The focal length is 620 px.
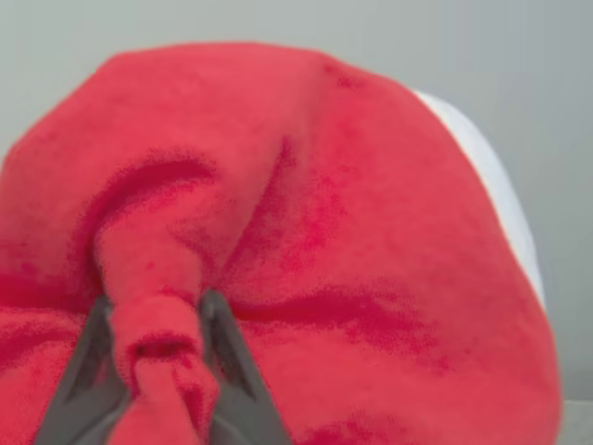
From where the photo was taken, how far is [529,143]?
543 mm

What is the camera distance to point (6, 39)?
51.5 cm

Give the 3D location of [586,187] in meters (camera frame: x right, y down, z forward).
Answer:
(0.232, -0.026, 0.561)

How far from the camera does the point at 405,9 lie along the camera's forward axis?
1.614 feet

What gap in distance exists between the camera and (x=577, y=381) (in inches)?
26.40

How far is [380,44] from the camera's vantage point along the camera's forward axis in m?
0.507

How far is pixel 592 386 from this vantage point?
0.670 m

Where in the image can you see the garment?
(277, 196)

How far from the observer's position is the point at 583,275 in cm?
60.6

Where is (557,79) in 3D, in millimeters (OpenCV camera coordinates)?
(191, -105, 515)

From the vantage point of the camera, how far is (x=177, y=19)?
1.643 ft
